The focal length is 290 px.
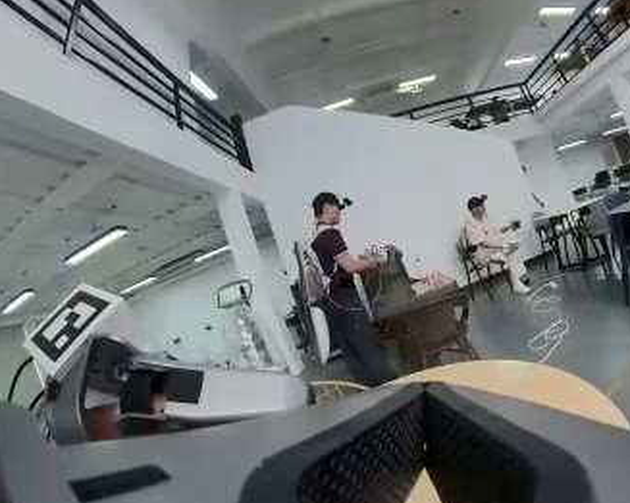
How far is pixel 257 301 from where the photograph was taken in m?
3.480

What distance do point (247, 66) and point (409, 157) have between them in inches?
138.37

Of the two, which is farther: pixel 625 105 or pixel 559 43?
pixel 559 43

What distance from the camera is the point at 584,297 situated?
175.5cm

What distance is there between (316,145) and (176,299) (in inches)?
144.14

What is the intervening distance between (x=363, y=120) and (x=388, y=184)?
1.097 m

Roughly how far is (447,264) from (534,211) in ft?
5.016

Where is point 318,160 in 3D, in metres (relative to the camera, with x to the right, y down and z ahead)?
(0.016, -1.260, 4.094)

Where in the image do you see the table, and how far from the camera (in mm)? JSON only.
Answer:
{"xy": [523, 388], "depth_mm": 361}

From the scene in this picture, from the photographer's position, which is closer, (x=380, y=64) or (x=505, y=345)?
(x=505, y=345)

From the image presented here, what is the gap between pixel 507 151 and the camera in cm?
348.9

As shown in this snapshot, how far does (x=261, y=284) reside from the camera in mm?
3504

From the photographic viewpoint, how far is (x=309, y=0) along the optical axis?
3979mm

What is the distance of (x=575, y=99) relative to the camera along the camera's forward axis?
10.333ft

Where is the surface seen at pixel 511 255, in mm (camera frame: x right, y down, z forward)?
(2152, 54, 2734)

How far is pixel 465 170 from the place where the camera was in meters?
3.538

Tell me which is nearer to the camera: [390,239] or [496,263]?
[496,263]

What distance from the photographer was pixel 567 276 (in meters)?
2.426
